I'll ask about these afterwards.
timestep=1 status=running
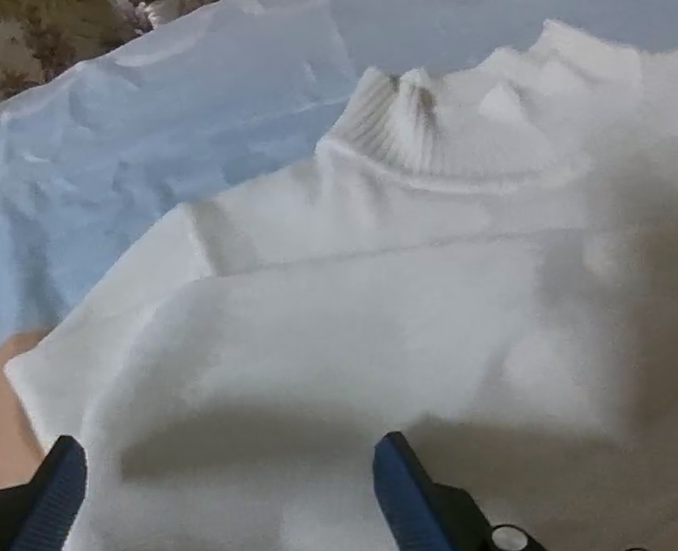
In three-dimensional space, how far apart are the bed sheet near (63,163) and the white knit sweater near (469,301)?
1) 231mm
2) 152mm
1
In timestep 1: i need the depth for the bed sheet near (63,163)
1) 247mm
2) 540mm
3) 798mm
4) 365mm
1
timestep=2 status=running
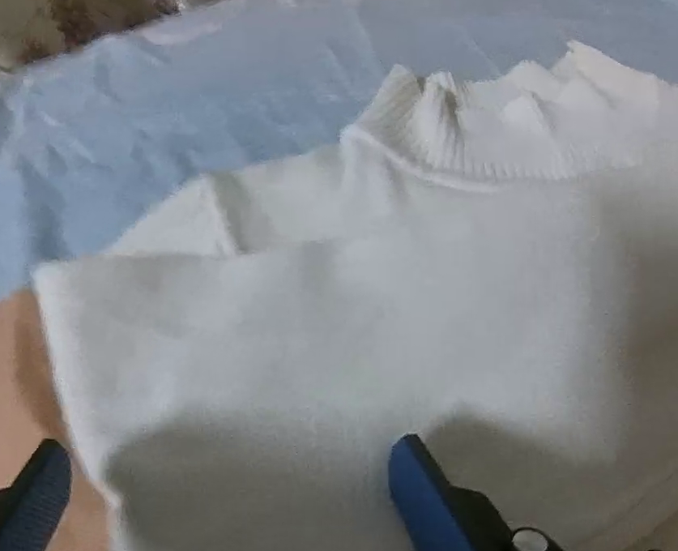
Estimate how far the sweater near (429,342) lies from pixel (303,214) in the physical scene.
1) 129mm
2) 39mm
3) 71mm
3
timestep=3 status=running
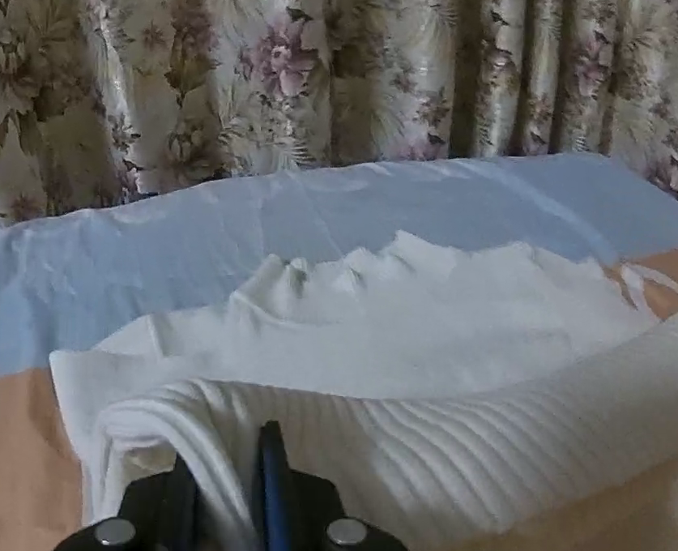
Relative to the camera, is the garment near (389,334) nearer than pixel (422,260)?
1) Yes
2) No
1
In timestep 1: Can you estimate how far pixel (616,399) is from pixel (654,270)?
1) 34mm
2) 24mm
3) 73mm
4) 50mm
4
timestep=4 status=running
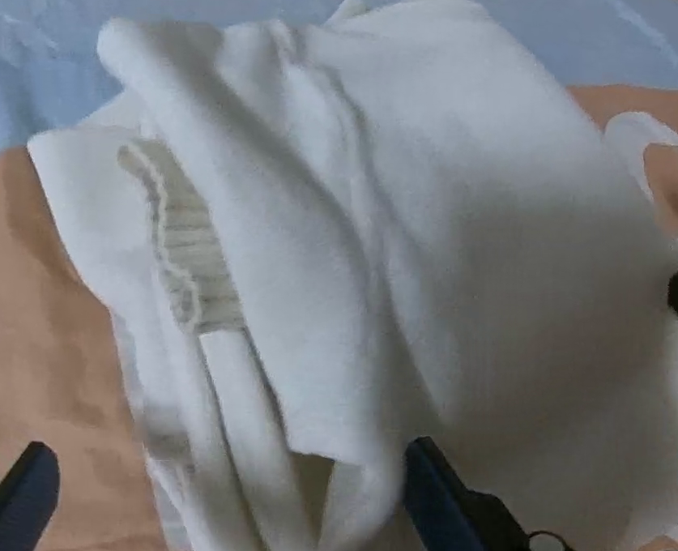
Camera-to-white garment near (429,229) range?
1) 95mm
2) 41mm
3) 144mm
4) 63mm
3
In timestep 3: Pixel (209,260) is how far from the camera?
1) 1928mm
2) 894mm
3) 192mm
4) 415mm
4
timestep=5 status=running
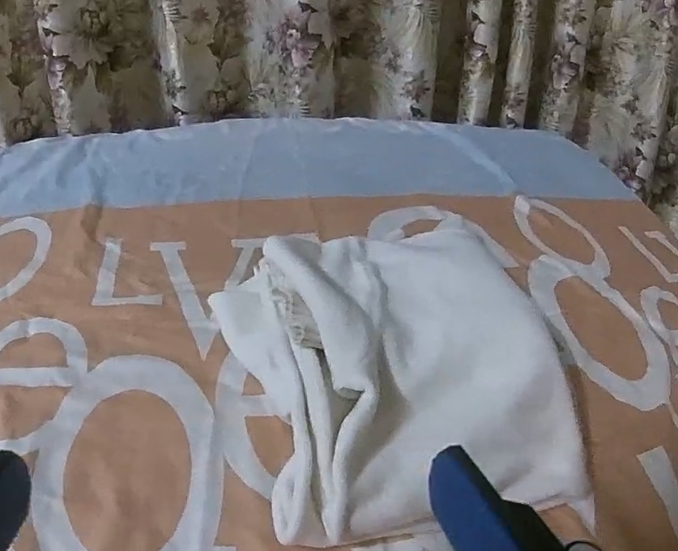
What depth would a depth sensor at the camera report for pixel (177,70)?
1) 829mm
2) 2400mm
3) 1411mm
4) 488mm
1
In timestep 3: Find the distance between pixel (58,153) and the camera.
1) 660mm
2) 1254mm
1
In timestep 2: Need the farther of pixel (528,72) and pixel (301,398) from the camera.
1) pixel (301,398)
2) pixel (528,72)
2
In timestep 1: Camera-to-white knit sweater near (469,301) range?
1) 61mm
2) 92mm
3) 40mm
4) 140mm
4
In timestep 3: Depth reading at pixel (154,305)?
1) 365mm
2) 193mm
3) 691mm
1
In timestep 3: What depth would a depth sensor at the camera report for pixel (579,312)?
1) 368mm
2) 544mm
1
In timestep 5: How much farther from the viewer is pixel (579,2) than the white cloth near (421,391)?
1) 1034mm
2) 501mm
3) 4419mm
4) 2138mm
2
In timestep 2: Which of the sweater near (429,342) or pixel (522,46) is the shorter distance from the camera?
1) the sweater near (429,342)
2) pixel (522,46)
1
